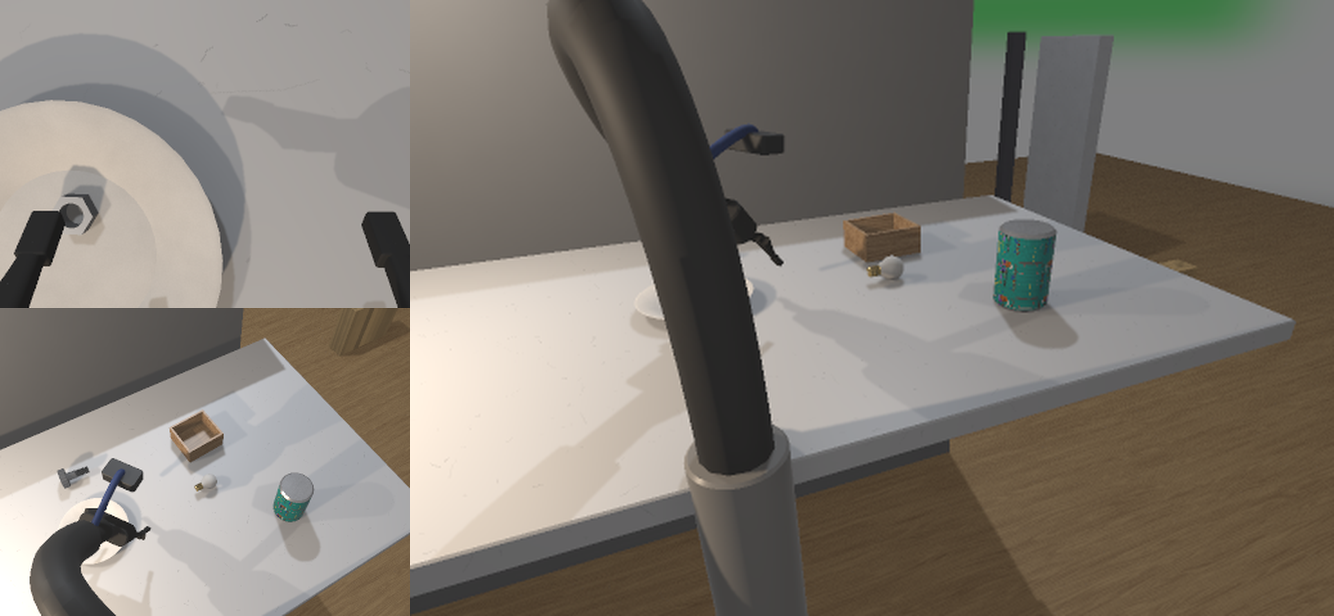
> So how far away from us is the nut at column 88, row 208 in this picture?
19.9 centimetres
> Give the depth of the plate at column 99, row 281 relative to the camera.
21.1 centimetres
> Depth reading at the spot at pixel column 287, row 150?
20.7 centimetres
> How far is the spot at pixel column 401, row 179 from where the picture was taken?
20.5 centimetres
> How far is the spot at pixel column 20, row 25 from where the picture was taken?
21.1 centimetres
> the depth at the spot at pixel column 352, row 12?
20.2 centimetres
